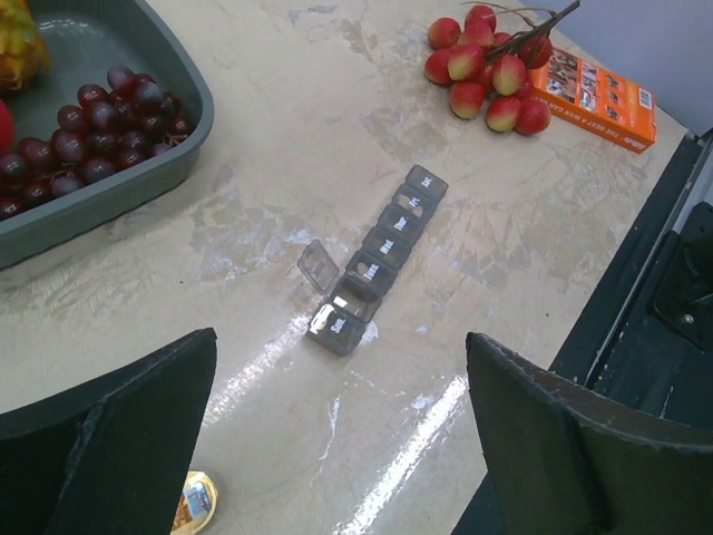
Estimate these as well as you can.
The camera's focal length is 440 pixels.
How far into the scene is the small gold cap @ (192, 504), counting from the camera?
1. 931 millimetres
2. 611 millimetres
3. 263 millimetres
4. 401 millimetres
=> 3.
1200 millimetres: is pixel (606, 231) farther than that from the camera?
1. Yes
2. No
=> 2.
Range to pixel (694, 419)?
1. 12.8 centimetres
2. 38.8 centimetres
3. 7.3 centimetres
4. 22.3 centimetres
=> 2.
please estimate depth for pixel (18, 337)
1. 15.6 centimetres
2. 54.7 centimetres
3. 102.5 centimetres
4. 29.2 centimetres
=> 4.
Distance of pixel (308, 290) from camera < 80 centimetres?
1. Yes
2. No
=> 1.
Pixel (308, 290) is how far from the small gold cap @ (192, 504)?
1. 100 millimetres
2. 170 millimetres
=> 2.
